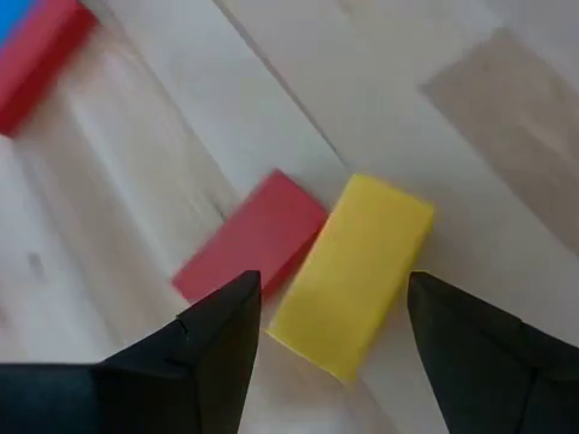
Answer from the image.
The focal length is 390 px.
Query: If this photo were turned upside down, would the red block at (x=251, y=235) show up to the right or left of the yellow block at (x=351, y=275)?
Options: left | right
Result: right
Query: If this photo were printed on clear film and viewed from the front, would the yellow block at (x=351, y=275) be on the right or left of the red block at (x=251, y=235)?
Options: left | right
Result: right
